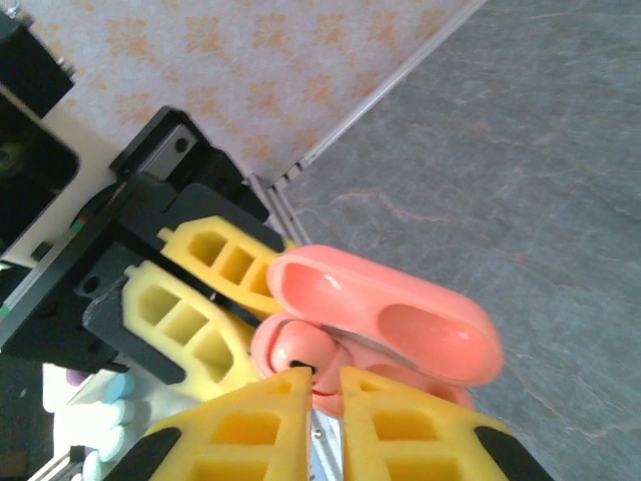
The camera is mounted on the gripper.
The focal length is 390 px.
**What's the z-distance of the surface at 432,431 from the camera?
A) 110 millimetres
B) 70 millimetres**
B

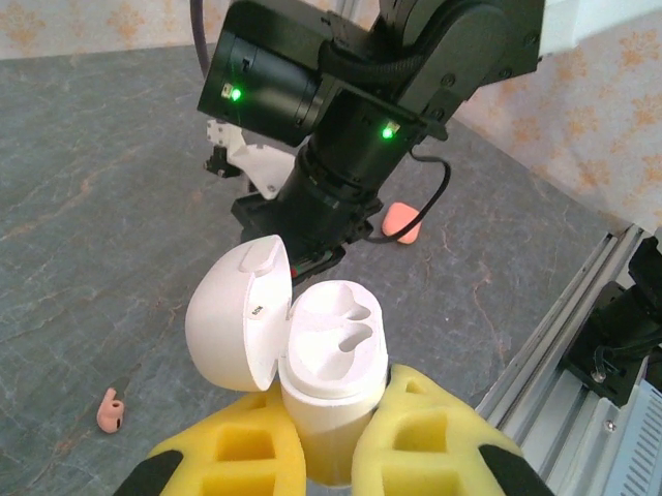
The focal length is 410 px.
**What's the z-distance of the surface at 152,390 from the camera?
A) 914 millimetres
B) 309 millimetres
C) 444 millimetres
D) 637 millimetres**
B

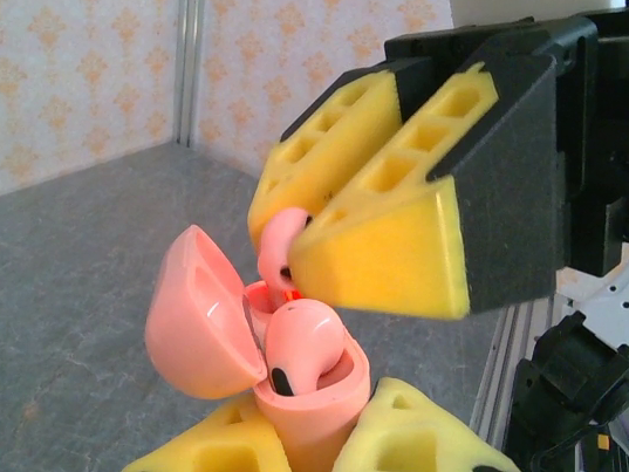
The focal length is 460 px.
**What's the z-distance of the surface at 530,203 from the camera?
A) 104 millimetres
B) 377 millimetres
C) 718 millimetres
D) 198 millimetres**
A

